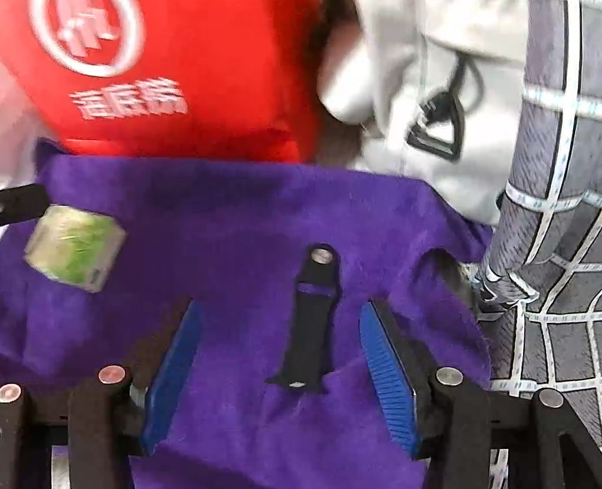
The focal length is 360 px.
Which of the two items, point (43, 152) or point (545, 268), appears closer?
point (545, 268)

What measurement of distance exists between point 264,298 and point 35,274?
19.5cm

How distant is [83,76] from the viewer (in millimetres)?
193

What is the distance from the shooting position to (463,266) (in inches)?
8.34

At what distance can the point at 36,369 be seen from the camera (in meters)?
0.201

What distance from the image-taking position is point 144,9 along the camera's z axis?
149 mm

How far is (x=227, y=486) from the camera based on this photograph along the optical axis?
0.151 m

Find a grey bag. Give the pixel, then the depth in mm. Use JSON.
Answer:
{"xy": [439, 94], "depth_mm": 175}

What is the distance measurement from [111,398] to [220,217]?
0.629 ft

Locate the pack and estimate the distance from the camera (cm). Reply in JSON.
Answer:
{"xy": [73, 249], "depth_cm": 22.8}

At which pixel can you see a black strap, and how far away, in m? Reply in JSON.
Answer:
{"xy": [310, 324], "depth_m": 0.204}

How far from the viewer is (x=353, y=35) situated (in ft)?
0.645

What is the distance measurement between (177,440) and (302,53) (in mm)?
242

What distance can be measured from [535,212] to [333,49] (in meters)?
0.158

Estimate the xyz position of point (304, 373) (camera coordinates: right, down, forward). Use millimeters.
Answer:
(2, 69, 187)

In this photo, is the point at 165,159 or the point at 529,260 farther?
the point at 165,159

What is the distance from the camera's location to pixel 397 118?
0.652 ft

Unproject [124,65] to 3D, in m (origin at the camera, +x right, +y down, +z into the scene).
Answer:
(-0.107, -0.107, 0.183)

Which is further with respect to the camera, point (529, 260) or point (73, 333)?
point (73, 333)

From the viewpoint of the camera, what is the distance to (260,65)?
176mm
